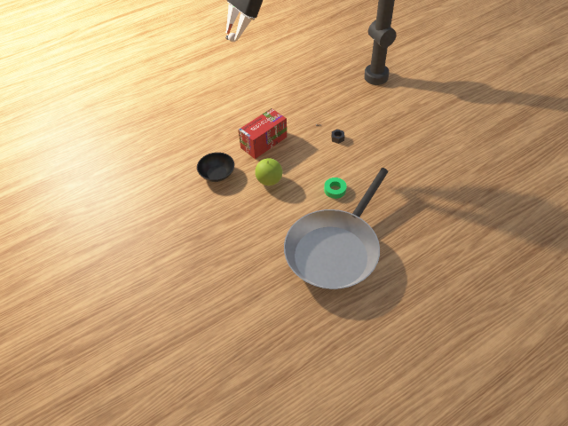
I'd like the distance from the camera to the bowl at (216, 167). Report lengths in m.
1.5
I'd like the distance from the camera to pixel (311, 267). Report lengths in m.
1.3
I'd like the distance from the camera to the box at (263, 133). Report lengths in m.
1.5
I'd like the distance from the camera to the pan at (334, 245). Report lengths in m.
1.4
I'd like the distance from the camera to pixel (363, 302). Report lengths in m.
1.3
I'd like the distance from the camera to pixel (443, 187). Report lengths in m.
1.5
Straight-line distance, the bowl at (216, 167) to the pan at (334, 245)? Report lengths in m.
0.4
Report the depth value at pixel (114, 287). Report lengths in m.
1.3
